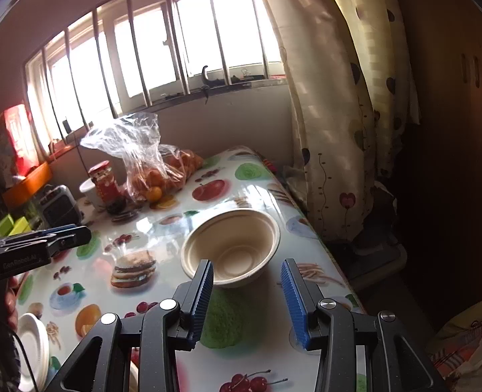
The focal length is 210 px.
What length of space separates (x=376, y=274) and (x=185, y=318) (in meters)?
0.699

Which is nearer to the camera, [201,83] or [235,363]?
[235,363]

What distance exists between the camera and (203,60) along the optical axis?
63.3 cm

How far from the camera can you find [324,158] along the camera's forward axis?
1.512 feet

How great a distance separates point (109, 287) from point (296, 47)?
626 millimetres

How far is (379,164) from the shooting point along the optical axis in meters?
0.711

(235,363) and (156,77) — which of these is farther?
(156,77)

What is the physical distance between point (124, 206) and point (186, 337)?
1.733 feet

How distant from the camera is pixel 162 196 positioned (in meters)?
0.491

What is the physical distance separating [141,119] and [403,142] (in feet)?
3.095

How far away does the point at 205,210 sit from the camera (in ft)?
1.359

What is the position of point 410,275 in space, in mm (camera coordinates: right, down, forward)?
(678, 303, 568)

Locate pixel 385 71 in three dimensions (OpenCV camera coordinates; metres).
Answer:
(0.496, -0.449, 0.485)

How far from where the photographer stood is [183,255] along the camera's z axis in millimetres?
251

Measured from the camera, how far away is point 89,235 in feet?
0.565

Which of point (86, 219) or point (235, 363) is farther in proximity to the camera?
point (86, 219)

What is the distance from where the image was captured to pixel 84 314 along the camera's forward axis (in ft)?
0.734
